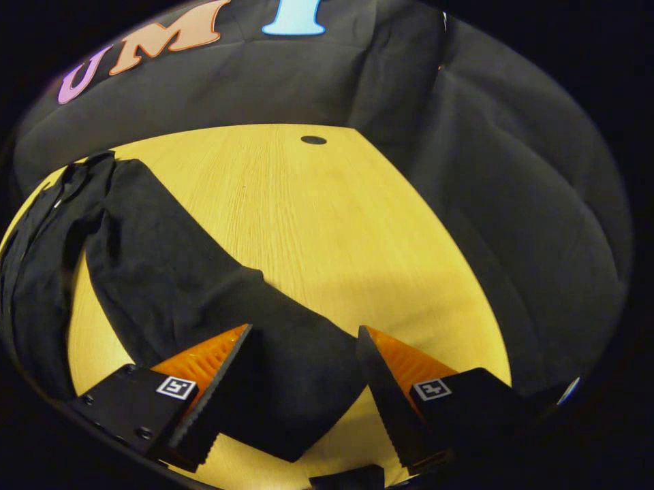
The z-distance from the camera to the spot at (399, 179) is 0.37 m.
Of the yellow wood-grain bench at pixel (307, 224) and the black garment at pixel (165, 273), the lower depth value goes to the black garment.
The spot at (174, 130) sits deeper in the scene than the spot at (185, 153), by 0.09 m.
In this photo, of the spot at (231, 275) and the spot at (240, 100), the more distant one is the spot at (240, 100).
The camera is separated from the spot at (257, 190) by 0.27 m.
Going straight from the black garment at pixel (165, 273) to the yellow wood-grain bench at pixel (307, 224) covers 0.16 m.
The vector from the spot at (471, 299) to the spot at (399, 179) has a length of 0.26 m.
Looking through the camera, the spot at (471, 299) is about 0.21 m away.
